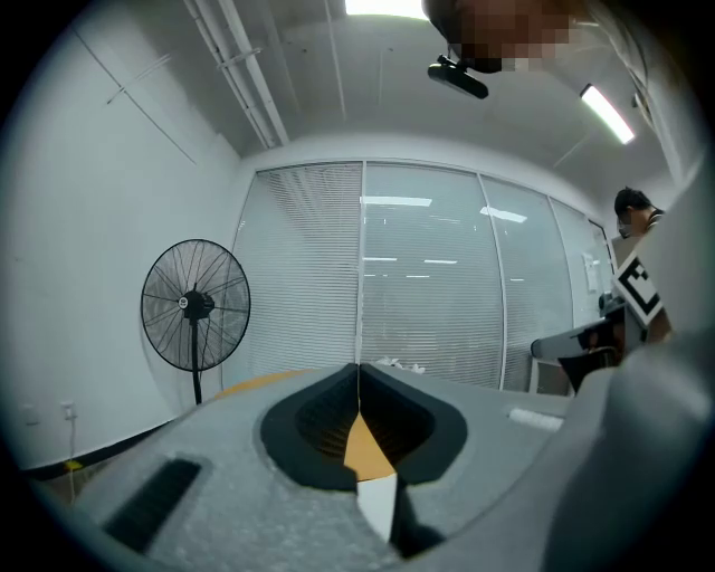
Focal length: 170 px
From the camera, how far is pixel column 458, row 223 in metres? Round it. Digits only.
1.2
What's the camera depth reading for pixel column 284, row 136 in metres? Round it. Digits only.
1.3
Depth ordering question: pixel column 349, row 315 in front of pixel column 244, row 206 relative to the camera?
Yes.
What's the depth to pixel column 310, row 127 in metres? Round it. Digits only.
1.4
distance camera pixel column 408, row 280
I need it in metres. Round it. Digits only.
1.1
